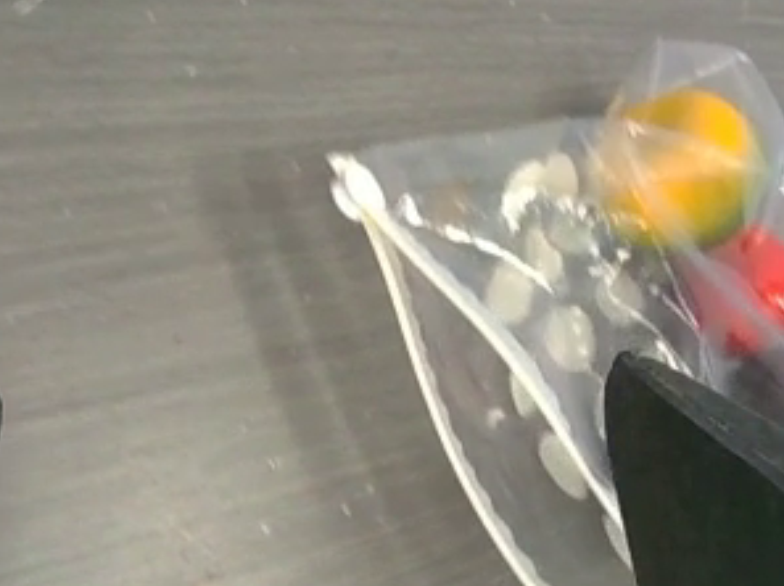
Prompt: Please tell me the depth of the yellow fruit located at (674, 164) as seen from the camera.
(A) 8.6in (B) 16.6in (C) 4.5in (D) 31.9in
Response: B

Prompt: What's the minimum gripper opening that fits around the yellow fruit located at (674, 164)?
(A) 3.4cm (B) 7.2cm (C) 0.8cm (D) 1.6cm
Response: B

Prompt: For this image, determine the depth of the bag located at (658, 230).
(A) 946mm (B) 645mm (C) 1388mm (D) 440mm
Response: D

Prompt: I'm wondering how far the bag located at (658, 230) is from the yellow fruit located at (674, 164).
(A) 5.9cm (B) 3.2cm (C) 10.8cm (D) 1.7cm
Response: B

